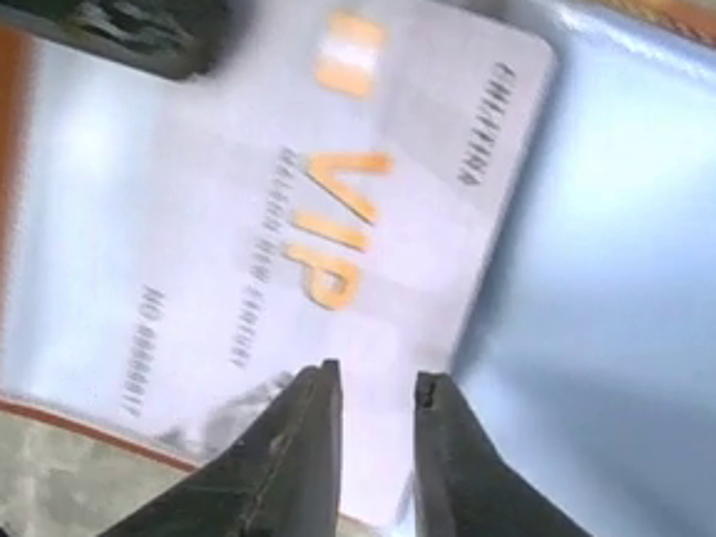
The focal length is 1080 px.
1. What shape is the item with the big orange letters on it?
It is a rectangle with rounded corners.
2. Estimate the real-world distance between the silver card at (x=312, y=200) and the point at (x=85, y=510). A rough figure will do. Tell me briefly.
approx 11 cm
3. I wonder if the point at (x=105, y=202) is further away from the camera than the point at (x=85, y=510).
no
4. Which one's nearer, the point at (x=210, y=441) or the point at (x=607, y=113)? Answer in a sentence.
The point at (x=607, y=113) is the nearer one.
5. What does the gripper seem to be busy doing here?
It seems to be reaching for a card to pick it up or having just put it down.
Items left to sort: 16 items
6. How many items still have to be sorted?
There are 16 items left to sort.
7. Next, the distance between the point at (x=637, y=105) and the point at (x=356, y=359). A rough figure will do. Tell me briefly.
Somewhere around 6 cm.
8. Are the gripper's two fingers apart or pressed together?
The two fingers are apart, with a gap between them.
